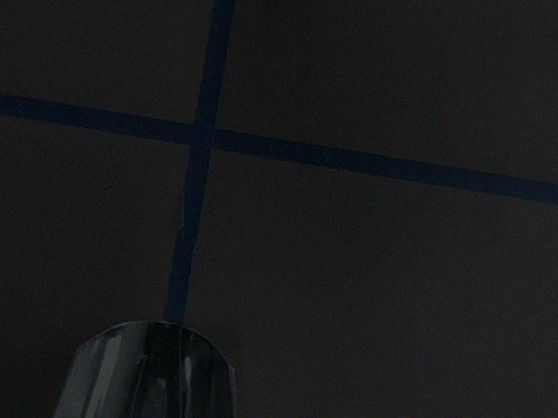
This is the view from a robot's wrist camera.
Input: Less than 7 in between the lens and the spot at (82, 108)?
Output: No
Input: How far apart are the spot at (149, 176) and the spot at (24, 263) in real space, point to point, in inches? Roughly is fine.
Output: It's about 3 in.
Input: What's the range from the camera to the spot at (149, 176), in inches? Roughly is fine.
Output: The camera is 13 in from the spot at (149, 176).
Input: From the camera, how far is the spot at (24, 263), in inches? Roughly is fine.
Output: Close to 13 in.
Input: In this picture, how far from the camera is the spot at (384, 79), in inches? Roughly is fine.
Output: The depth is 13 in.
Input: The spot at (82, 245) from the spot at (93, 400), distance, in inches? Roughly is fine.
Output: Close to 3 in.
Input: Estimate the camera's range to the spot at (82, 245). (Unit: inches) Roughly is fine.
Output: Depth: 13 in.
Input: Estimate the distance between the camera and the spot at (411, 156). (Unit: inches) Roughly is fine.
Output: Roughly 13 in.
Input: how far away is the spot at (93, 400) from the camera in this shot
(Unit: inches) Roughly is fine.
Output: The camera is 12 in from the spot at (93, 400).
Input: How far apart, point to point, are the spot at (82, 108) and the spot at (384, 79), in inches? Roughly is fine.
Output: Best guess: 6 in.
